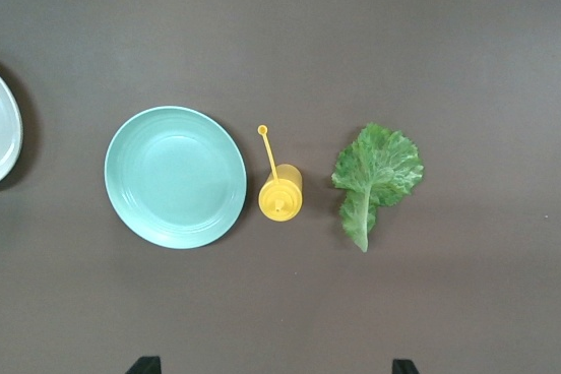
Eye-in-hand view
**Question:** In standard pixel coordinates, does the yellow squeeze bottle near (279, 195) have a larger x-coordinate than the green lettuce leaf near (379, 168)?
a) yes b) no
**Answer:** b

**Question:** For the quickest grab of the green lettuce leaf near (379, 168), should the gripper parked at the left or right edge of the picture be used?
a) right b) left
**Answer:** a

